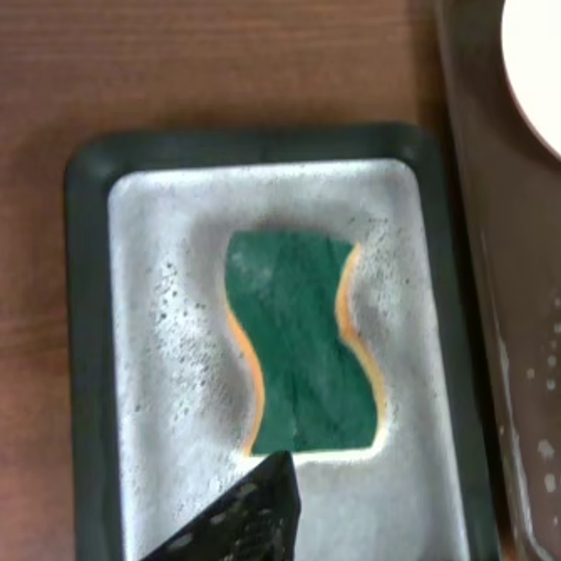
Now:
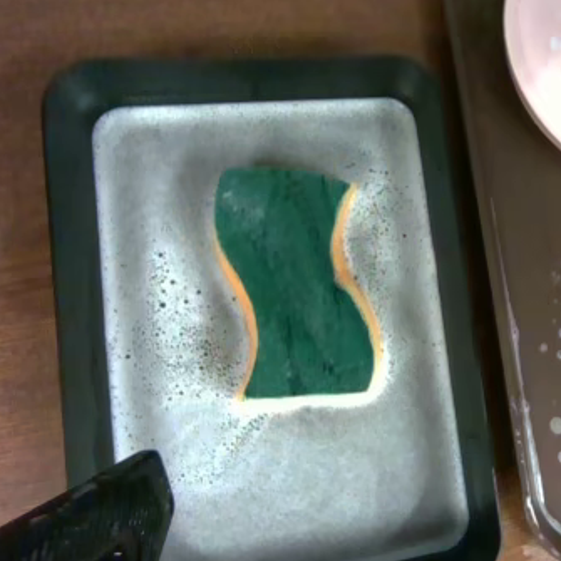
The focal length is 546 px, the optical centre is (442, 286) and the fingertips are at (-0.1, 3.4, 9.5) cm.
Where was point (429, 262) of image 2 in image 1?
[431, 315]
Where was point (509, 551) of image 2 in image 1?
out of view
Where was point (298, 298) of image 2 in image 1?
[304, 356]
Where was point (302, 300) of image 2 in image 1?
[307, 358]
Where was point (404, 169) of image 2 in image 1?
[405, 222]
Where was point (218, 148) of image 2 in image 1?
[228, 209]
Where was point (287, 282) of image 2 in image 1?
[293, 340]
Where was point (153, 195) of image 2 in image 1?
[165, 255]
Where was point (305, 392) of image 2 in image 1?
[310, 449]
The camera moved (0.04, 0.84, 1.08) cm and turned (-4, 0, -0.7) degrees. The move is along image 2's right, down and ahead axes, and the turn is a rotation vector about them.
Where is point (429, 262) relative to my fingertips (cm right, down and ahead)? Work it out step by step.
Match in image 1: (431, 315)
Lens distortion: small
Corrected for the turn = (431, 315) rotated by (4, 0, 0.7) degrees = (431, 277)
Shift in y = 277 - 262 = 15 px
Pixels from centre = 277 - 286 = -9 px
Depth = (focal length * move down - pixels from centre * move ahead) / shift = (546 * 0.84 - (-9) * 1.08) / 15 = (458.64 - (-9.72)) / 15 = 468.36 / 15 = 31.2 cm
Right of the camera = (x - centre x) * depth / focal length = (429 - 442) * 31.2 / 546 = -0.7 cm
Down from the camera = (y - centre y) * depth / focal length = (262 - 286) * 31.2 / 546 = -1.4 cm
Offset = (right, down, depth) - fingertips = (-0.7, -1.4, 31.2) - (-0.1, 3.4, 9.5) = (-0.6, -4.8, 21.7) cm
Is that point where the fingertips would close? no
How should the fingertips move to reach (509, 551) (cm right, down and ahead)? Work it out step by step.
Match in image 1: out of view, so can't triangulate
Depth by eye ~ 30.5 cm
Right of the camera ~ 3.8 cm
Down from the camera ~ 15.0 cm
Offset = (right, down, depth) - fingertips = (3.8, 15.0, 30.5) - (-0.1, 3.4, 9.5) = (3.9, 11.6, 21.0) cm
Is that point where the fingertips would close? no
